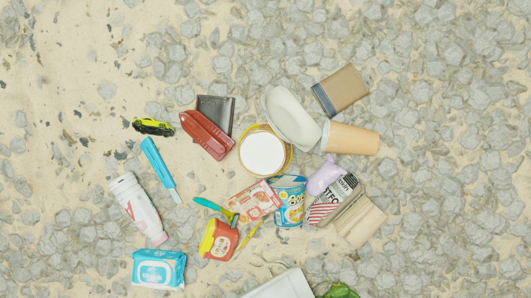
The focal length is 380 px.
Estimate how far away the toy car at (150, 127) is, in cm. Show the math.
Opposite edges: (131, 124), (174, 129)
Real size across the line of sight ≈ 10.7 cm
Size in the image = sqrt((174 - 131)^2 + (129 - 124)^2) = 43 px
Distance from the camera = focal length * real size / size in the image = 380 * 10.7 / 43 = 94.6 cm
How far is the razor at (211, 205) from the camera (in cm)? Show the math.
Opposite edges: (192, 199), (238, 219)
Real size across the line of sight ≈ 12.5 cm
Size in the image = sqrt((238 - 192)^2 + (219 - 199)^2) = 50 px
Distance from the camera = focal length * real size / size in the image = 380 * 12.5 / 50 = 95.0 cm
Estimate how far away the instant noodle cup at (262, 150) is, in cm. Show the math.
Opposite edges: (265, 122), (265, 177)
Real size across the line of sight ≈ 13.1 cm
Size in the image = 177 - 122 = 55 px
Distance from the camera = focal length * real size / size in the image = 380 * 13.1 / 55 = 90.5 cm
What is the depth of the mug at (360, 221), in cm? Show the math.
Opposite edges: (341, 237), (374, 204)
Real size across the line of sight ≈ 11.0 cm
Size in the image = sqrt((374 - 341)^2 + (237 - 204)^2) = 47 px
Distance from the camera = focal length * real size / size in the image = 380 * 11.0 / 47 = 88.9 cm
